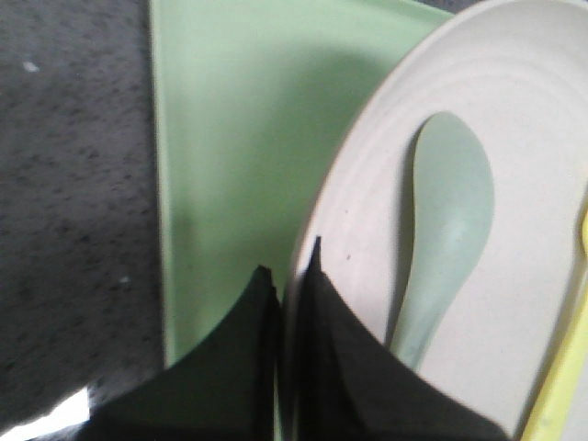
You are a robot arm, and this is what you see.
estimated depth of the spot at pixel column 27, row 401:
15.5 centimeters
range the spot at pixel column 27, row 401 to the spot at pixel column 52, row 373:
1.1 centimeters
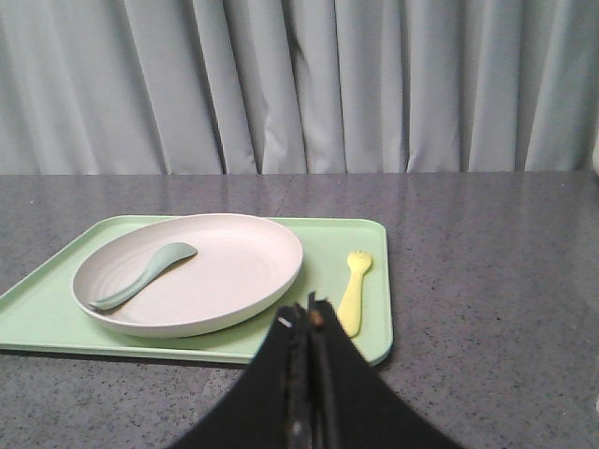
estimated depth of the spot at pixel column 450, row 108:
74.8 centimeters
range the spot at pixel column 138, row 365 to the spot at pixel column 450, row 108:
60.5 centimeters
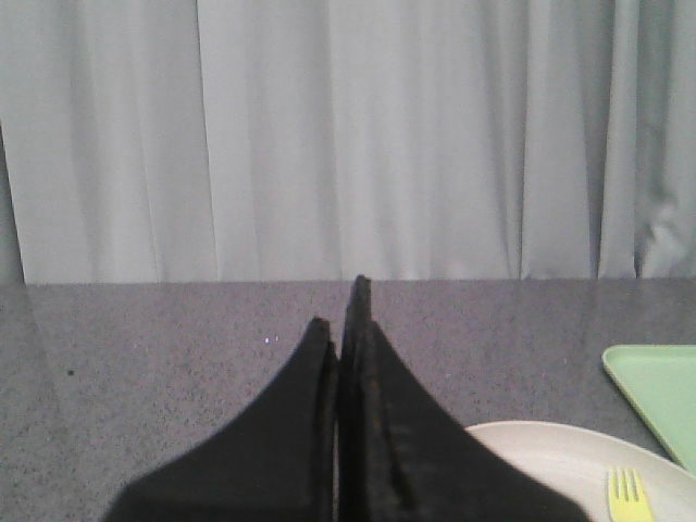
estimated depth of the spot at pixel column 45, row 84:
72.2 centimeters
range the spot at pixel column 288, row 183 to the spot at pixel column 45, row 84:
34.9 centimeters
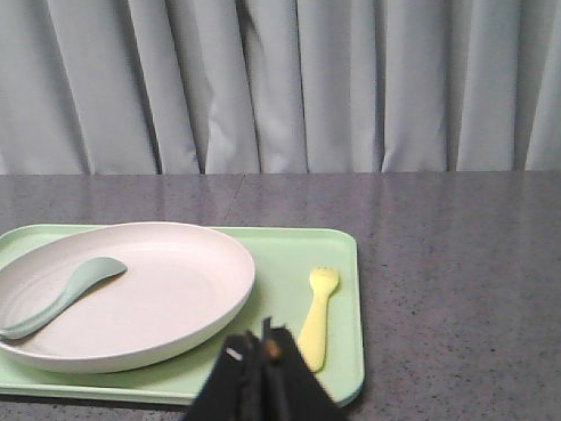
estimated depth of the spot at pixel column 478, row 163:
79.8 centimeters
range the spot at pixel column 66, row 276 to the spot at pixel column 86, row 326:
9.3 centimeters
